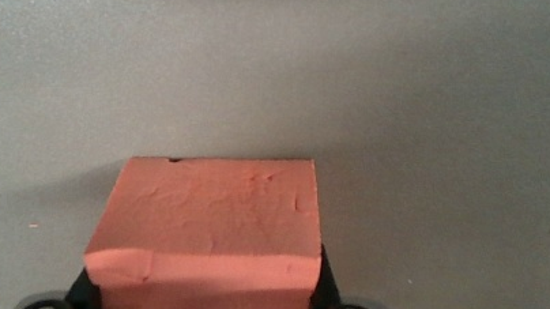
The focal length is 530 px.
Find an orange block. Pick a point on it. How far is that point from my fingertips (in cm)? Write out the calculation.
Where the fingertips would meet: pixel (212, 288), depth ≈ 16.4 cm
Orange block: pixel (203, 256), depth ≈ 12.9 cm
Forward = object depth − fingertip depth = 12.9 − 16.4 = -3.5 cm
Right of the fingertips ≈ 0.0 cm
Down from the fingertips ≈ -2.1 cm
Distance = √(forward² + right² + down²) = √((-3.5)² + 0.0² + (-2.1)²) = 4.1 cm
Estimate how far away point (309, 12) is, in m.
0.164
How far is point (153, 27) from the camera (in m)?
0.167
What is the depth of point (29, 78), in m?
0.172
